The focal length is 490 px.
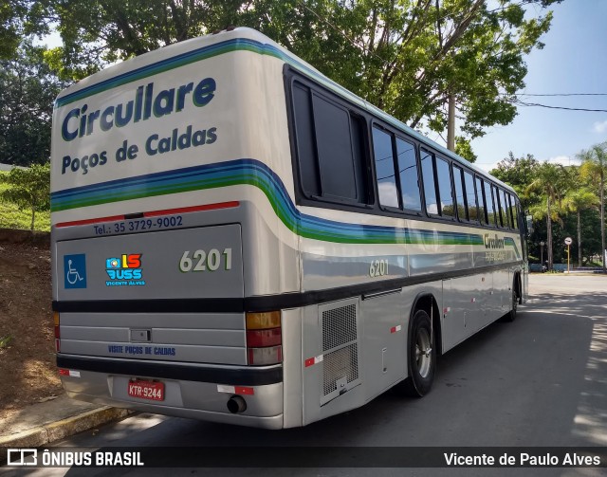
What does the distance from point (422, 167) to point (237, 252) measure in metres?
3.60

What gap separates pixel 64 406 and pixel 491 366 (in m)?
5.76

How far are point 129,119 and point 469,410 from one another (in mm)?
4513

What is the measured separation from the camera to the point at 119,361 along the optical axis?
4.00m

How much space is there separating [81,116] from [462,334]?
5.88 meters

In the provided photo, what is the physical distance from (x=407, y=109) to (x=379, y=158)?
10.1 metres

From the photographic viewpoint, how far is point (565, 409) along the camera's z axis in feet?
17.4

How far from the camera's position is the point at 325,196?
13.3 ft

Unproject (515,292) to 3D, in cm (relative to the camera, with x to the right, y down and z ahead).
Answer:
(517, 132, 1196)

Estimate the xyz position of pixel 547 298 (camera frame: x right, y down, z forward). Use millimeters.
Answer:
(8709, 2131, 17484)

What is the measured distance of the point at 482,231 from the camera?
8875mm

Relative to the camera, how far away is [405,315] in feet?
17.6

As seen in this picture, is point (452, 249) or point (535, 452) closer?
point (535, 452)

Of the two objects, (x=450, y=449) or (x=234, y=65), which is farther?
(x=450, y=449)

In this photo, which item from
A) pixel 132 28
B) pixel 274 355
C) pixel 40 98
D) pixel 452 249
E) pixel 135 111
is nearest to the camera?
pixel 274 355

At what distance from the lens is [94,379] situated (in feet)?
13.7

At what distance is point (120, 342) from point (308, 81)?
2.65m

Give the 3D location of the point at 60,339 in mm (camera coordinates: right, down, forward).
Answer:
(-2221, 918, 4477)

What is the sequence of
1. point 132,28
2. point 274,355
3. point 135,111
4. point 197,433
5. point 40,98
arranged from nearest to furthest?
point 274,355
point 135,111
point 197,433
point 132,28
point 40,98

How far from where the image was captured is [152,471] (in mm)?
4004

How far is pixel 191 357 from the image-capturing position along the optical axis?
365cm

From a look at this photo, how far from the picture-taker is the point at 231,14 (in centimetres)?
1050
